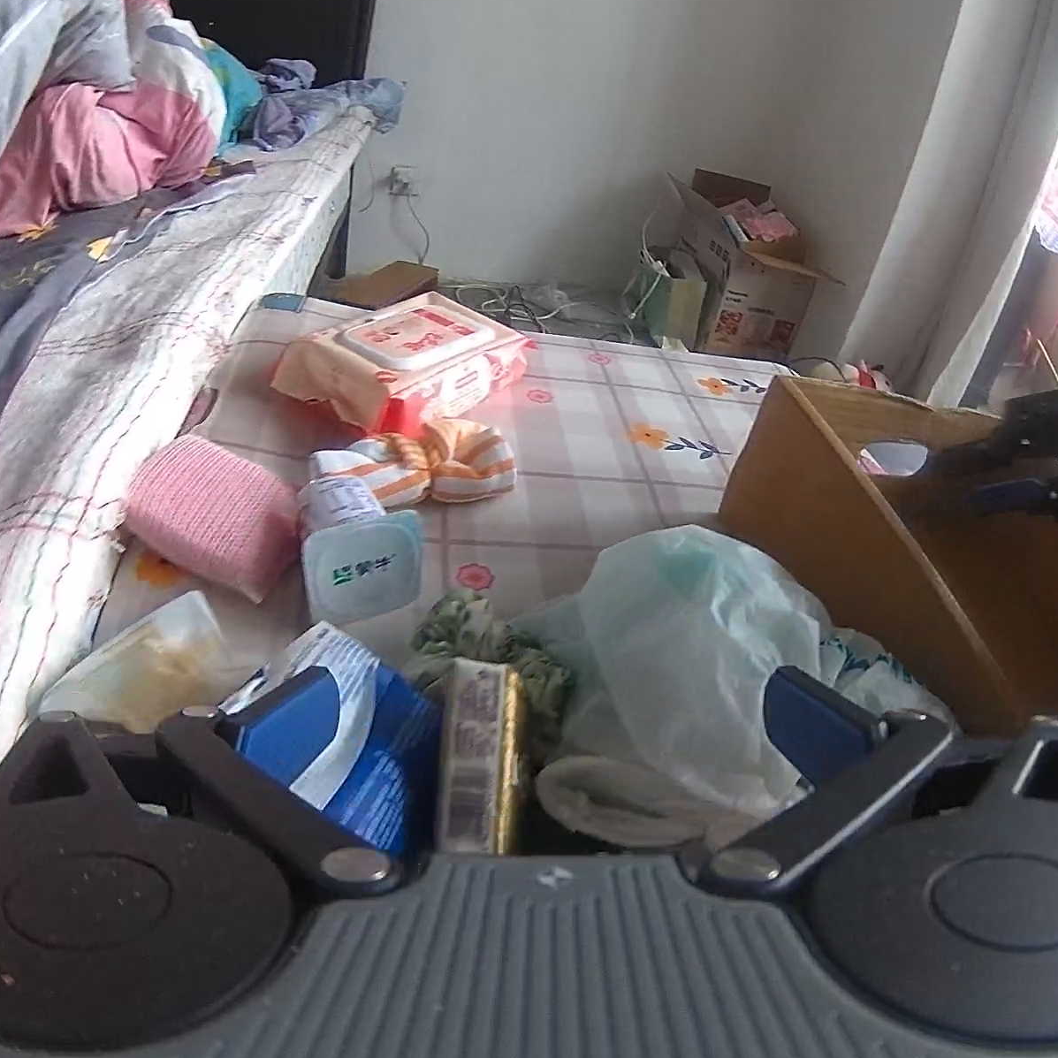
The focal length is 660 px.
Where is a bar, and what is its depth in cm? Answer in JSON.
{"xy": [480, 757], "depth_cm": 21.4}
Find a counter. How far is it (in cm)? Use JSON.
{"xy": [635, 394], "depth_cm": 58.9}
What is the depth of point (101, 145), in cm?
64.9
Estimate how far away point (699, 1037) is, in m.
0.04
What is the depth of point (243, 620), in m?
0.32
